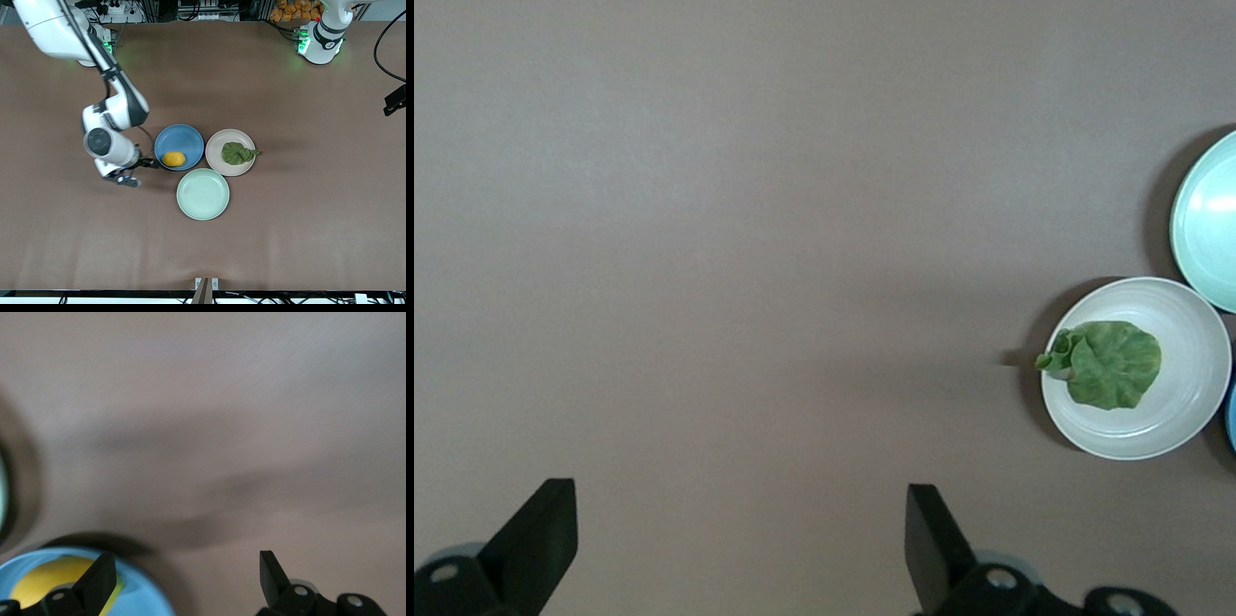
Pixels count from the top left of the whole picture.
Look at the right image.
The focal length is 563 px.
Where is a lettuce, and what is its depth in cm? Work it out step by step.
Location: (1103, 363)
Opposite edges: (1072, 397), (1136, 325)
Size in the image = sqrt((1136 - 1072)^2 + (397 - 325)^2) = 96 px
True size: about 9.9 cm
Depth = focal length * true size / size in the image = 563 * 9.9 / 96 = 58.1 cm
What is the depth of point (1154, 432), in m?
0.600
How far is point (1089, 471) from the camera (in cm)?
62.2
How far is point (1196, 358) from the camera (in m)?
0.585
